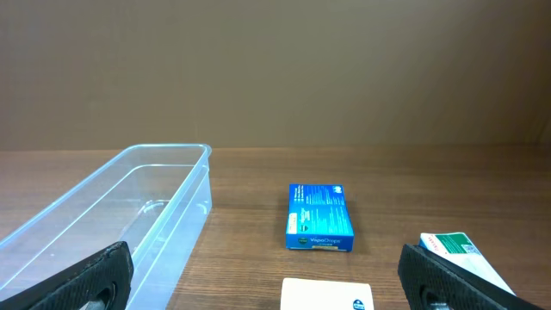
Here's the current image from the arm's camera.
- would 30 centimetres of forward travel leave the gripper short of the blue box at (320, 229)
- no
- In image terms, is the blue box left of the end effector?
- no
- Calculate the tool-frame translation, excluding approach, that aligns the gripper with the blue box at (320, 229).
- right by 5.7 centimetres and down by 15.5 centimetres
